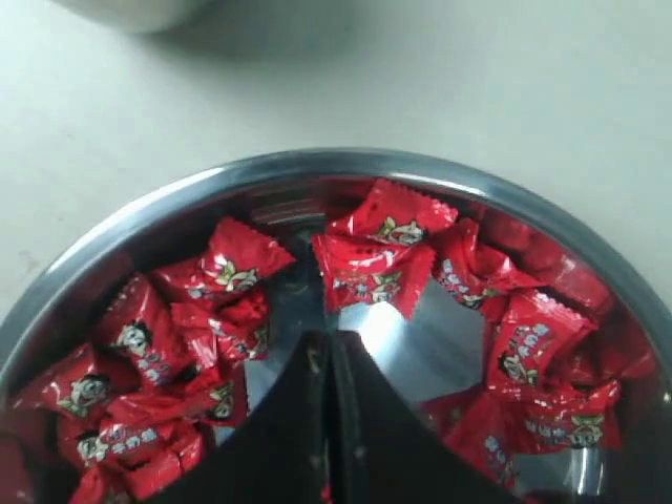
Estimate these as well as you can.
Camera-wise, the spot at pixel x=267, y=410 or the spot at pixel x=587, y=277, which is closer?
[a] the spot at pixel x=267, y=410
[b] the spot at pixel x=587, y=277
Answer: a
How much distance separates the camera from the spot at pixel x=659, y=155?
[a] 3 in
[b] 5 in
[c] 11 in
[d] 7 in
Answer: d
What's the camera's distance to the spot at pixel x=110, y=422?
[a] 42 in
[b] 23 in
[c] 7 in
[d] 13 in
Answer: c
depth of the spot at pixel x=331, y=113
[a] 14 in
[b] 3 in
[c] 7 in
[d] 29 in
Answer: c
